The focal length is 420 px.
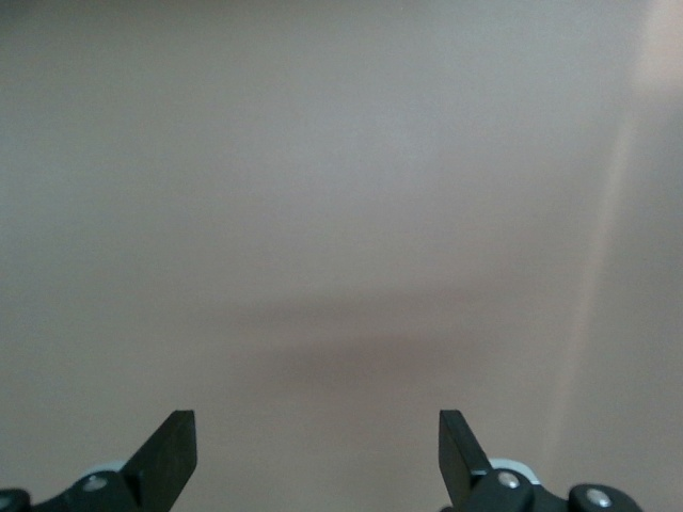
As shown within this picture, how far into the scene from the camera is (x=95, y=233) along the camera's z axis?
0.584m

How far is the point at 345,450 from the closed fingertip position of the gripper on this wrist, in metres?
0.498

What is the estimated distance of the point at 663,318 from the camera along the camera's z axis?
57.2 centimetres

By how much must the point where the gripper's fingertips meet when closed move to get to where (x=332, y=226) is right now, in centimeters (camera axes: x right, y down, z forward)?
(-0.7, -10.9, 40.8)

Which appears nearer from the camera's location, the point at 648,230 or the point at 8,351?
the point at 648,230

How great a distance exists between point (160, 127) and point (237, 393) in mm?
391

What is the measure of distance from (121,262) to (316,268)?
281 mm

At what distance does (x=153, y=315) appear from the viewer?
59.6 centimetres

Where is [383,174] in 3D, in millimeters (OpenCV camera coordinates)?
(53, -117, 562)

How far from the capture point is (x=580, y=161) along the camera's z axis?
1.807 feet

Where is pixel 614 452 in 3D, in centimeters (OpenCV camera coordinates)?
(39.3, 28.0, 59.7)

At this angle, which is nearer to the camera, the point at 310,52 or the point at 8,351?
the point at 310,52

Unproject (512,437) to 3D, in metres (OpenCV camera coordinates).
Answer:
(0.245, 0.259, 0.600)

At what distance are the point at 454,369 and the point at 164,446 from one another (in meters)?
0.520

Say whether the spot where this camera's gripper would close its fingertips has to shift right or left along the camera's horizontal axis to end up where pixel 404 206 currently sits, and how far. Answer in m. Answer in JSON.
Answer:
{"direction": "right", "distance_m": 0.092}

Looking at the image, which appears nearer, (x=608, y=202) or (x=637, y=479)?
(x=608, y=202)

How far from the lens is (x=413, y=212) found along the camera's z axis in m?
0.567

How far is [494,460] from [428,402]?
0.116 m

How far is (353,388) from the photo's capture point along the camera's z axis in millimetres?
599

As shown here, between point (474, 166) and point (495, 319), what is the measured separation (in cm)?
21.4

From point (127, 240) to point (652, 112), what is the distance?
2.410 ft

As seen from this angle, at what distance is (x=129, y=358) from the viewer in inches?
23.82

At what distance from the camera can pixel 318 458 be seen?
614 millimetres

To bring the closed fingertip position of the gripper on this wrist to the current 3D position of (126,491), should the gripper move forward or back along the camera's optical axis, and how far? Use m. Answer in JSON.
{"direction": "back", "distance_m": 0.060}

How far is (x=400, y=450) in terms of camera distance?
23.93 inches
